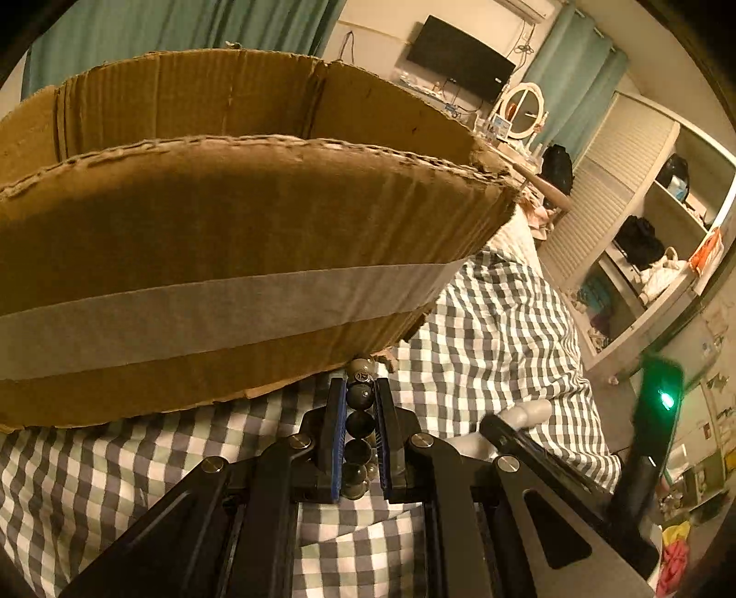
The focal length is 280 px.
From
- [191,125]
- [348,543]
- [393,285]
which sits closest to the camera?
[393,285]

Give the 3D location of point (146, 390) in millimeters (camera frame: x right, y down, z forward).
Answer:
(-72, 26, 75)

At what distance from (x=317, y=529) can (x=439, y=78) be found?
230.0 centimetres

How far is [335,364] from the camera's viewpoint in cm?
13.5

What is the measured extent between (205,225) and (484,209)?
7.9 centimetres

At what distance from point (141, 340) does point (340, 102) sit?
0.215 metres

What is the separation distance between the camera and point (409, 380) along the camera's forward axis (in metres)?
0.210

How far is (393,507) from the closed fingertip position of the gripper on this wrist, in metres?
0.080

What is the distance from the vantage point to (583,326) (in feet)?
5.520

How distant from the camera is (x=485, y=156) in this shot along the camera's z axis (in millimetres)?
90

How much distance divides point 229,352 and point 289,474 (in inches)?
1.62

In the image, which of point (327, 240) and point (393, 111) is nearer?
point (327, 240)

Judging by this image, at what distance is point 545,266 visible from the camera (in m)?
2.067

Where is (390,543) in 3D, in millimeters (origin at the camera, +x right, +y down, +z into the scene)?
(19, 129, 121)

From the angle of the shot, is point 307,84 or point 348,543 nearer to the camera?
point 348,543

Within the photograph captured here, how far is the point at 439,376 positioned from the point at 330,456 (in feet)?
0.533

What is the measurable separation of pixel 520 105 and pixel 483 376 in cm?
235.1

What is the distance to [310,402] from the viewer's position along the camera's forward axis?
6.47 inches

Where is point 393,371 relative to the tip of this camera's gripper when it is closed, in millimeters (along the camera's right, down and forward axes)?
(27, 8, 77)

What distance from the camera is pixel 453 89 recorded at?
58.36 inches

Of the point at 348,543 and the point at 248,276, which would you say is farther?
the point at 348,543

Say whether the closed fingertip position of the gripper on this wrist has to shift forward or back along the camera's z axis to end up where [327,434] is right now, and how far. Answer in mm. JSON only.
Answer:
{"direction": "back", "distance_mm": 51}

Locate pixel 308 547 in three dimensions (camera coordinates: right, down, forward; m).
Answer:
(-0.025, 0.121, 0.109)

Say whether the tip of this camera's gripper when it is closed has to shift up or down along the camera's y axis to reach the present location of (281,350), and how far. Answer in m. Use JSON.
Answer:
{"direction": "up", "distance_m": 0.022}

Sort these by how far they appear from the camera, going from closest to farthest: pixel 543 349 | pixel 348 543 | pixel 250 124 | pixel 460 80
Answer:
pixel 348 543 → pixel 250 124 → pixel 543 349 → pixel 460 80

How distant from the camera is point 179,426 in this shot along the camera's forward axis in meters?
0.124

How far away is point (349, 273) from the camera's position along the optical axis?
0.078m
